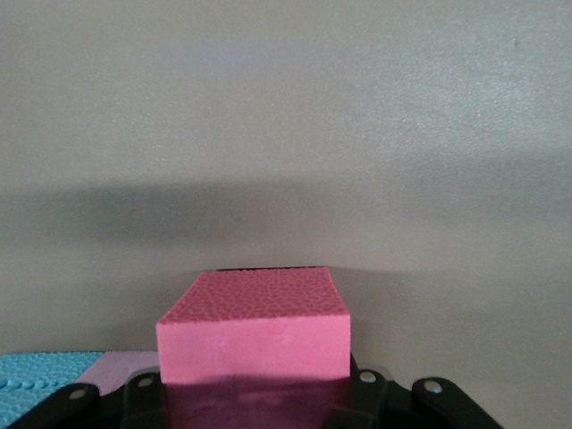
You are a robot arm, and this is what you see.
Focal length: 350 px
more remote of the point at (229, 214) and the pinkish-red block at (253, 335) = point at (229, 214)
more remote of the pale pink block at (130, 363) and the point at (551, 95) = pale pink block at (130, 363)
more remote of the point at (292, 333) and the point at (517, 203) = point at (517, 203)
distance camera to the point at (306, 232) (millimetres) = 163
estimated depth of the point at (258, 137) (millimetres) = 157
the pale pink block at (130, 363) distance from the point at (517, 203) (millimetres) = 201
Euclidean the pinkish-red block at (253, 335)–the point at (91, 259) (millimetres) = 114
